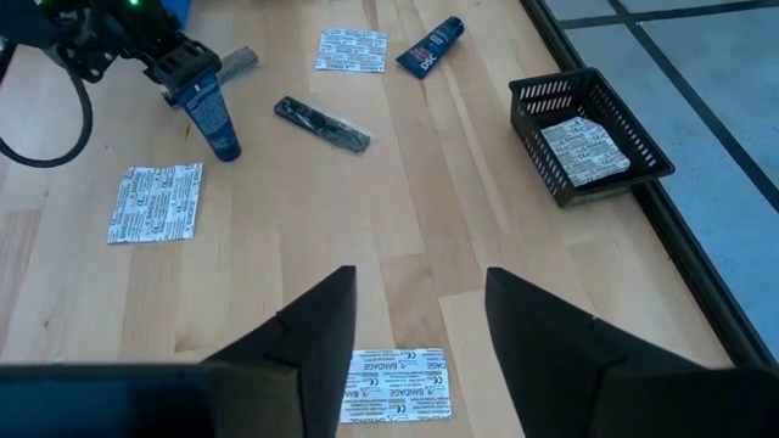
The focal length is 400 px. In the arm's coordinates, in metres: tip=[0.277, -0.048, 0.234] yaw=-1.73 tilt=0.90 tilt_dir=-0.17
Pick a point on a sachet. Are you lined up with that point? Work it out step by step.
Sachet: pixel (396, 383)
Where the gripper would land if it went straight down: (396, 397)
Error right in the image ≈ -0.001 m
Error up in the image ≈ 0.011 m
Image right, in the arm's axes = (cos(yaw), sin(yaw)) = (cos(-1.73), sin(-1.73)) = (-0.159, -0.987)
Image up, in the arm's axes = (-sin(yaw), cos(yaw)) = (0.987, -0.159)
Move = error right * image right + error up * image up = -0.001 * (-0.159, -0.987) + 0.011 * (0.987, -0.159) = (0.011, -0.001) m
New position = tip + move = (0.277, -0.048) + (0.011, -0.001) = (0.288, -0.049) m
Distance to move = sqrt(0.011^2 + (-0.001)^2) = 0.011 m
Lined up (within 0.02 m)? 0.011 < 0.02, so yes
